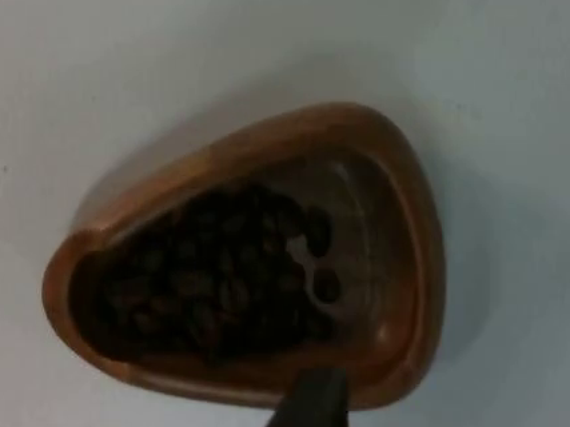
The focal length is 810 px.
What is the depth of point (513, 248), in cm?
22.6
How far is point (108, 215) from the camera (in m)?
0.191
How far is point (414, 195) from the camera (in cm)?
20.0
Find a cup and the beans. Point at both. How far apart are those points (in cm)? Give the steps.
Cup: at (418, 258), depth: about 20.2 cm
Beans: at (211, 283), depth: about 20.3 cm
Gap in the image plane: about 5.2 cm
Depth gap = 20.3 - 20.2 = 0.1 cm
Total distance = sqrt(gap in the image plane^2 + depth gap^2) = sqrt(5.2^2 + 0.1^2) = 5.2 cm
